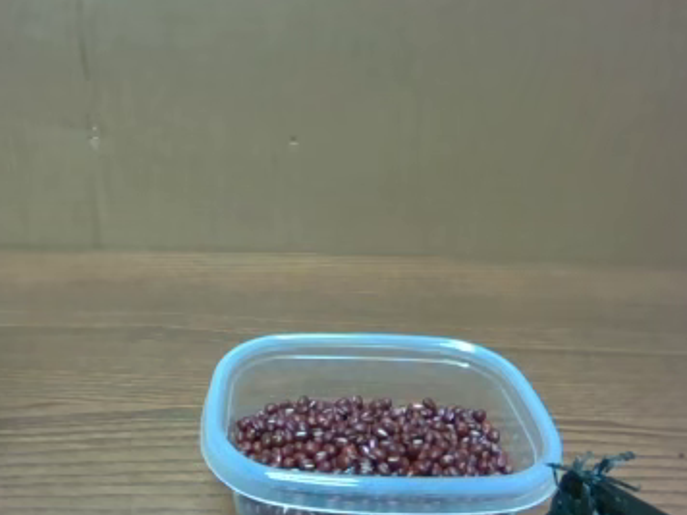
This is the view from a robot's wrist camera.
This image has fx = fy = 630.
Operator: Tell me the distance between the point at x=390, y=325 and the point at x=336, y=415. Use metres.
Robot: roughly 0.189 metres
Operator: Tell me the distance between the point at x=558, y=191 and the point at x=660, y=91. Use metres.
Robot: roughly 0.119 metres
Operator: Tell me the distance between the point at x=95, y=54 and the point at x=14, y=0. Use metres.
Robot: roughly 0.083 metres
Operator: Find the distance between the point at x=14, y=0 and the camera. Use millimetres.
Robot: roughly 521 millimetres
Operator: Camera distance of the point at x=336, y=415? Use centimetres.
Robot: roughly 33.5 centimetres
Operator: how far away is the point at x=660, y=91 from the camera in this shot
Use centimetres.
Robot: roughly 60.8 centimetres
